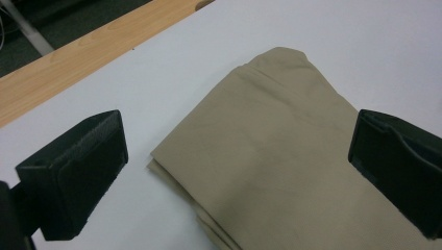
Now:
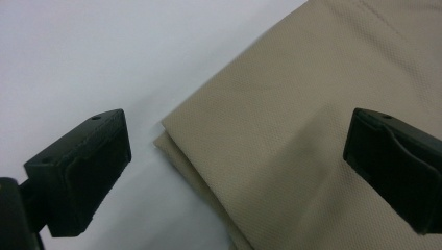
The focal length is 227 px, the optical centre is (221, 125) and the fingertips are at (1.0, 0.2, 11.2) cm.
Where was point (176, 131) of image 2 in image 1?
[162, 158]
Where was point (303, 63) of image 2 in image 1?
[233, 107]
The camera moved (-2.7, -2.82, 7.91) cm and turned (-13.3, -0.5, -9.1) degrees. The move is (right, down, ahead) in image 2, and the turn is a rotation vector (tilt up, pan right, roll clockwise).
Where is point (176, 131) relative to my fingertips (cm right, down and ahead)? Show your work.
Match in image 1: (162, 158)
Lens distortion: small
Without the rotation = (162, 158) rotated by (13.3, 0.5, 9.1) degrees = (164, 96)
Parallax in y = 96 - 131 = -35 px
Pixels from centre = 96 - 125 = -29 px
Depth = (focal length * move down - pixels from centre * move ahead) / parallax = (227 * (-2.82) - (-29) * 7.91) / (-35) = (-640.14 - (-229.39)) / (-35) = -410.75 / (-35) = 11.7 cm
Right of the camera = (x - centre x) * depth / focal length = (176 - 221) * 11.7 / 227 = -2.3 cm
Down from the camera = (y - centre y) * depth / focal length = (131 - 125) * 11.7 / 227 = 0.3 cm
From the fingertips = (right, down, depth) - fingertips = (-2.3, 0.3, 11.7) - (1.0, 0.2, 11.2) = (-3.3, 0.1, 0.5) cm
Would the fingertips close on that exact spot? maybe
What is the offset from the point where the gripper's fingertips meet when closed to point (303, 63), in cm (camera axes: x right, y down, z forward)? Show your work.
Match in image 1: (233, 107)
Lens distortion: small
Without the rotation = (233, 107) rotated by (13.3, 0.5, 9.1) degrees = (243, 55)
Parallax in x = 243 - 303 = -60 px
Pixels from centre = 243 - 221 = 22 px
Depth = (focal length * move right - pixels from centre * move ahead) / parallax = (227 * (-2.7) - 22 * 7.91) / (-60) = (-612.9 - 174.02) / (-60) = -786.92 / (-60) = 13.1 cm
Right of the camera = (x - centre x) * depth / focal length = (303 - 221) * 13.1 / 227 = 4.7 cm
Down from the camera = (y - centre y) * depth / focal length = (63 - 125) * 13.1 / 227 = -3.6 cm
From the fingertips = (right, down, depth) - fingertips = (4.7, -3.6, 13.1) - (1.0, 0.2, 11.2) = (3.7, -3.8, 1.9) cm
Would the fingertips close on that exact spot? no
